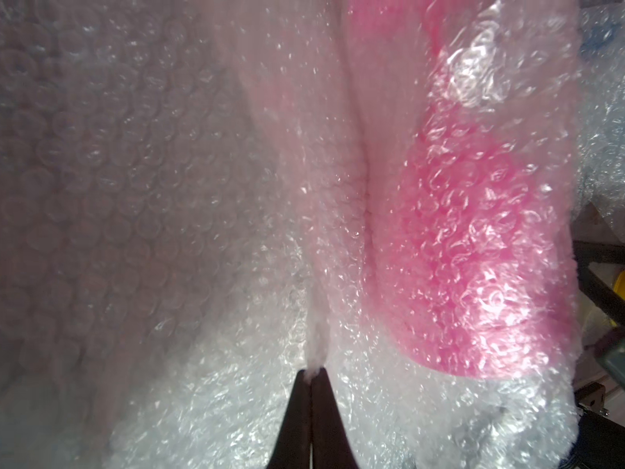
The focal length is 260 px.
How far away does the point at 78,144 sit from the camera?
94 mm

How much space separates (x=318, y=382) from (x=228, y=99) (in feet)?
0.358

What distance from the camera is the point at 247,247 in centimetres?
12.7

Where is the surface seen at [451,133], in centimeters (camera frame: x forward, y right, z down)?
(8.7, 4.6, -3.1)

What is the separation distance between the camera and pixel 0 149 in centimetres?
8.6

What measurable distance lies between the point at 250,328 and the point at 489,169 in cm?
12.4

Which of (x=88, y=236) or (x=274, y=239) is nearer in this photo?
(x=88, y=236)

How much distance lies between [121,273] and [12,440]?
6.3 centimetres

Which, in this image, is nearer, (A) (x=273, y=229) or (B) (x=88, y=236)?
(B) (x=88, y=236)

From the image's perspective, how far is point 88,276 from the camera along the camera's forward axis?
0.099 meters

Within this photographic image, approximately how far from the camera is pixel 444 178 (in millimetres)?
91

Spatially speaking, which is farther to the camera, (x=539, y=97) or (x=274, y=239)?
(x=274, y=239)

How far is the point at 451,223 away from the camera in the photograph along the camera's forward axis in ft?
0.310

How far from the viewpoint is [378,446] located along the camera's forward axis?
0.185 m

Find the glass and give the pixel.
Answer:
(466,263)

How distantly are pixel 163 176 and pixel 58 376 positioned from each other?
0.263 feet

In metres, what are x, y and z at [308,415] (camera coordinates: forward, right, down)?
(0.073, -0.001, 0.046)

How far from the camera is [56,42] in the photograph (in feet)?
0.297
